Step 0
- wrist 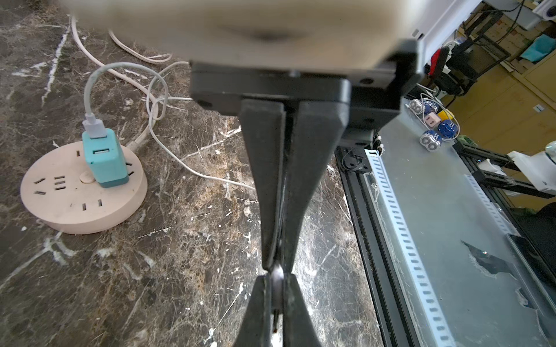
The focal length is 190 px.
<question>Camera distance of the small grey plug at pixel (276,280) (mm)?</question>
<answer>About 93 mm.</answer>
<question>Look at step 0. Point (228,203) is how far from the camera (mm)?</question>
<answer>About 284 mm.</answer>
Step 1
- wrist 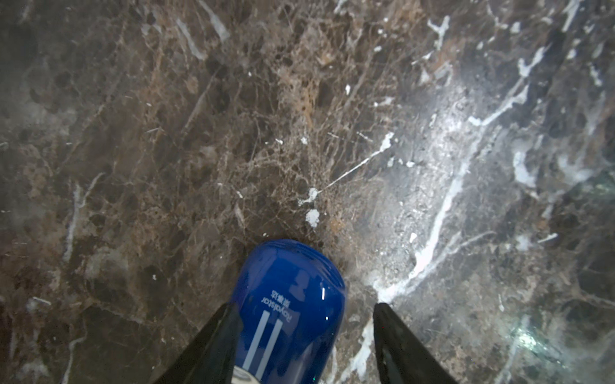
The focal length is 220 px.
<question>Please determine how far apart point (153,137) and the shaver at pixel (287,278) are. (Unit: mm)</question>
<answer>About 107 mm.</answer>
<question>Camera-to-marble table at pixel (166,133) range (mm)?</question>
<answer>About 124 mm.</answer>
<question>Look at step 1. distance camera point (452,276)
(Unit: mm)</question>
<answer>About 124 mm.</answer>
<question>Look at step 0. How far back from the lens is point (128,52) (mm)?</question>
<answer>About 374 mm.</answer>
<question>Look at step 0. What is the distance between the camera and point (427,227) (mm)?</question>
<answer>About 403 mm.</answer>
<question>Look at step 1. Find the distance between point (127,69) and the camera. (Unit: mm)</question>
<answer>About 122 mm.</answer>
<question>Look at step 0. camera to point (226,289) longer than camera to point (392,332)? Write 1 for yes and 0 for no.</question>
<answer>0</answer>
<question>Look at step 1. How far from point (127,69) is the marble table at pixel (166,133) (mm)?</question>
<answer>About 39 mm.</answer>
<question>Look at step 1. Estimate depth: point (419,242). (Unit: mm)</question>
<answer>About 122 mm.</answer>
